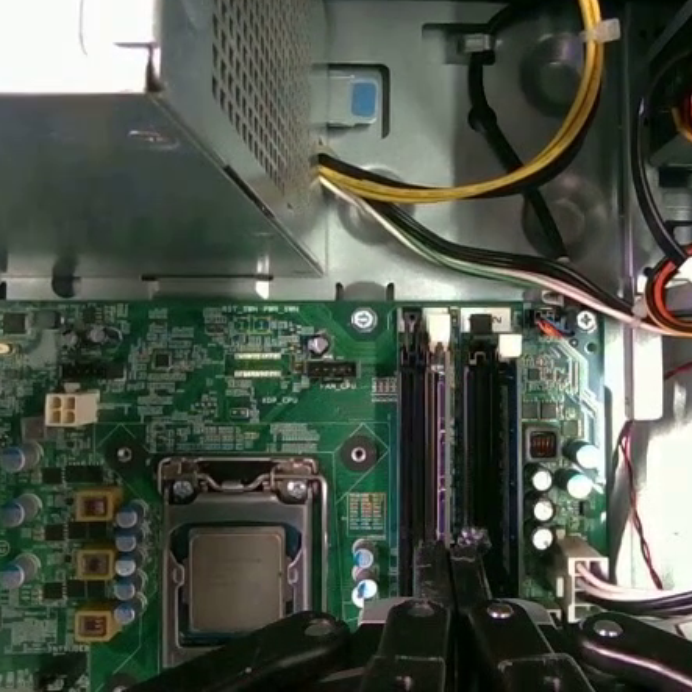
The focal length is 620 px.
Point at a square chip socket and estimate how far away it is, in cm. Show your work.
Position in the image: (244, 535)
Edge pixels: (166, 562), (325, 557)
Size in the image = sqrt((325 - 166)^2 + (562 - 557)^2) = 159 px
Physical size: about 4.9 cm
Depth = focal length * physical size / size in the image = 620 * 4.9 / 159 = 19.1 cm
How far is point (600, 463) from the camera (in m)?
0.199
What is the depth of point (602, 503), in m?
0.201
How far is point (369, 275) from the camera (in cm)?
21.3
